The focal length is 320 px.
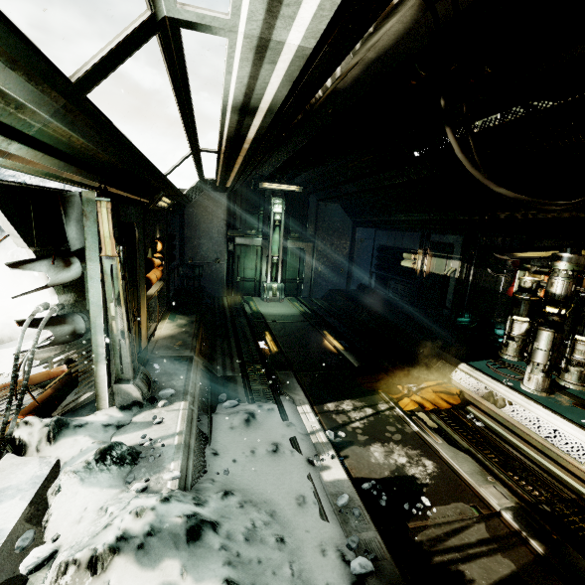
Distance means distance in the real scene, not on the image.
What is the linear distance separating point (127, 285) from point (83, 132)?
6.77 feet

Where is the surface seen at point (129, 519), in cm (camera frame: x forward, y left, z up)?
(231, 121, -168)

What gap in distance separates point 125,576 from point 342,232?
505 inches

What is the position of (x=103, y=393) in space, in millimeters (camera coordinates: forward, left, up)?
(3969, 2378, -1276)

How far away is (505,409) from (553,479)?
4.53 feet

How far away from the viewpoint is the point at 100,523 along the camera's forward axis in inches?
94.0

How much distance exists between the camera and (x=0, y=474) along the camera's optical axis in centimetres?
297

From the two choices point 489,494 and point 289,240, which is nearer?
point 489,494

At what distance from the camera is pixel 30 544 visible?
7.71ft

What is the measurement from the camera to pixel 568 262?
16.3ft

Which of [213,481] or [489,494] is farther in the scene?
[489,494]

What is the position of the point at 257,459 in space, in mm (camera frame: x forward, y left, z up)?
(3923, 437, -2084)

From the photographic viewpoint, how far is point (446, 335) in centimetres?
843

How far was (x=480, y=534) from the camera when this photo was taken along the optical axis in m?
3.21

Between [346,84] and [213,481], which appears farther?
[346,84]

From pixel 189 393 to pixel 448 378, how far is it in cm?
511

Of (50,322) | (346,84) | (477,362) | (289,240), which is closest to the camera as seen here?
(50,322)

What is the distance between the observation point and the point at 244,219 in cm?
1259

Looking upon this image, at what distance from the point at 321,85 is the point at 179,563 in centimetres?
431

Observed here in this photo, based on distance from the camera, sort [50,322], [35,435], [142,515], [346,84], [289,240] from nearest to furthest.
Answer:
[142,515]
[35,435]
[50,322]
[346,84]
[289,240]

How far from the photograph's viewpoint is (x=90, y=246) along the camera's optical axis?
3.61 metres

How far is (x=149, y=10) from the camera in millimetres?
1753

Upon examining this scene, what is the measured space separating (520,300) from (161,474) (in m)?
6.20
